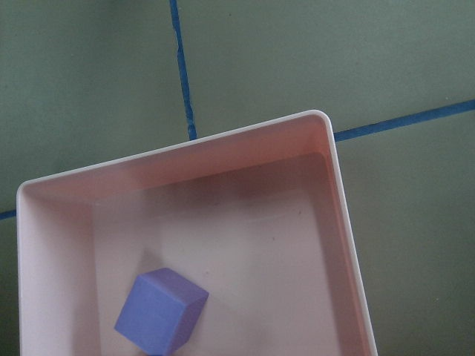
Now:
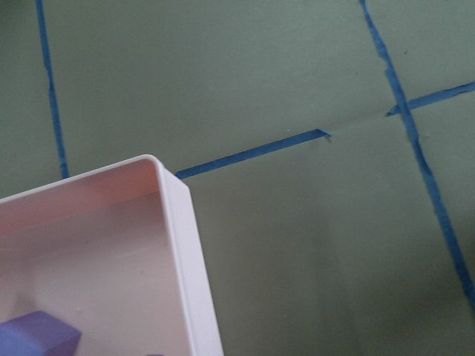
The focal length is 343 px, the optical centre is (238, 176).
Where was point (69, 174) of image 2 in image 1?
[197, 136]
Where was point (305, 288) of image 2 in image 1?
[460, 270]
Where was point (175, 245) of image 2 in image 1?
[348, 208]
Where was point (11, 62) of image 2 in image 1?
[139, 23]
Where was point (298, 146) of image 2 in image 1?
[458, 115]
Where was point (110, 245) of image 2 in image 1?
[240, 208]
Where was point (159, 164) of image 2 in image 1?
[328, 120]
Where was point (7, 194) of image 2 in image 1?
[134, 153]
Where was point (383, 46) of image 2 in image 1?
out of view
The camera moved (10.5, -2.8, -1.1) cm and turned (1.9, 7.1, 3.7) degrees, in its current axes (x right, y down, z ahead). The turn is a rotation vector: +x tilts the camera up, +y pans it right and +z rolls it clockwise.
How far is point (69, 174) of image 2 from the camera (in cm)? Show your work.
In image 1: (197, 136)
Lens distortion: small
Without the rotation = (197, 136) rotated by (-1.9, -7.1, -3.7) degrees = (151, 151)
Parallax in x = 151 - 69 = 82 px
Pixels from centre = 151 - 238 = -87 px
Depth = (focal length * move right - pixels from centre * move ahead) / parallax = (343 * 10.5 - (-87) * (-1.1)) / 82 = (3601.5 - 95.7) / 82 = 3505.8 / 82 = 42.8 cm
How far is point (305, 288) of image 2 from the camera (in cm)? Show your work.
In image 1: (460, 270)
Lens distortion: small
Without the rotation = (460, 270) rotated by (-1.9, -7.1, -3.7) degrees = (411, 263)
Parallax in x = 411 - 305 = 106 px
Pixels from centre = 411 - 238 = 173 px
Depth = (focal length * move right - pixels from centre * move ahead) / parallax = (343 * 10.5 - 173 * (-1.1)) / 106 = (3601.5 - (-190.3)) / 106 = 3791.8 / 106 = 35.8 cm
